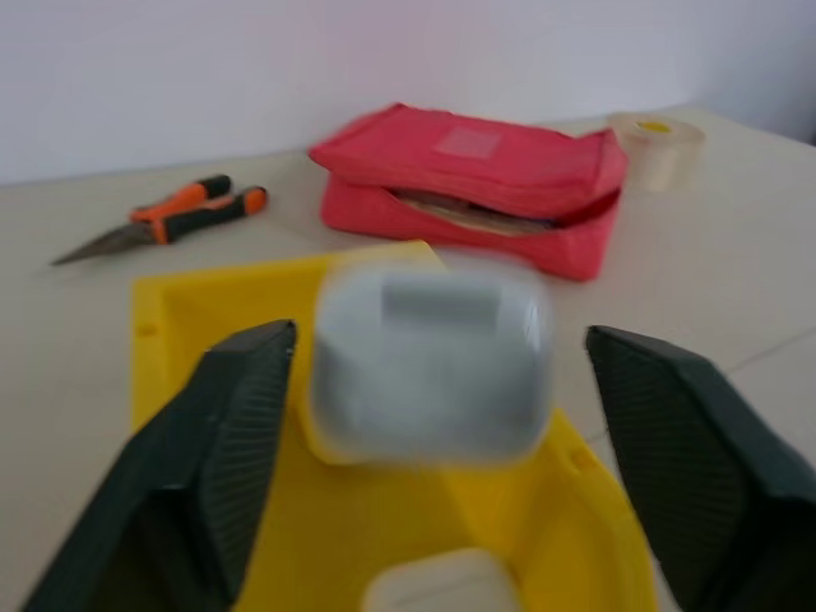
Quick one: is the case under 6cm wide?
(A) No
(B) Yes
Answer:
B
What's farther from the viewpoint: the bin or the case?
(A) the bin
(B) the case
Answer:
A
Work out how far the bin is from the case.
(A) 22cm
(B) 15cm
(C) 33cm
Answer:
B
